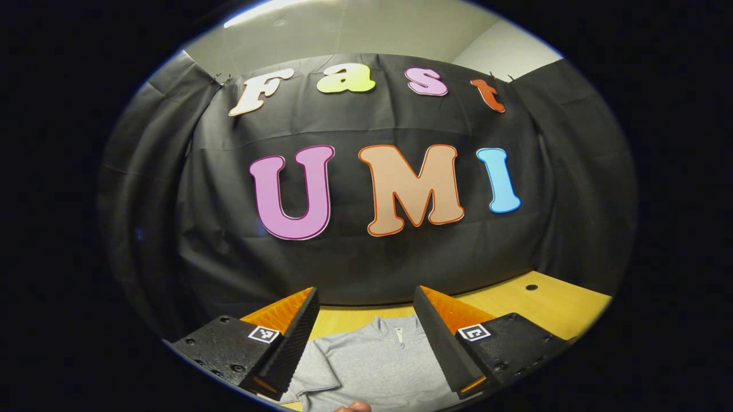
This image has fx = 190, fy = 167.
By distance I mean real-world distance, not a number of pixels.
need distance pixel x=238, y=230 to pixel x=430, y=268 Somewhere around 0.686 metres.
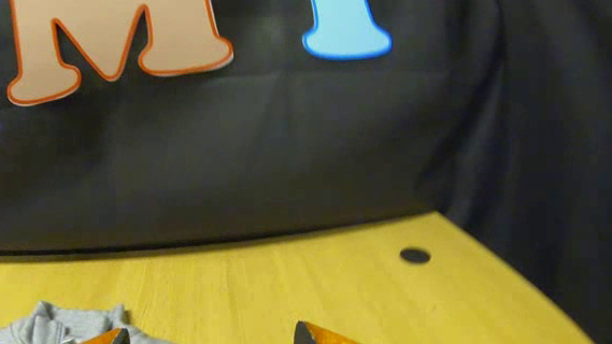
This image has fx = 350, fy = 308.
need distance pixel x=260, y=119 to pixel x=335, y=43 Somewhere around 0.170 metres.
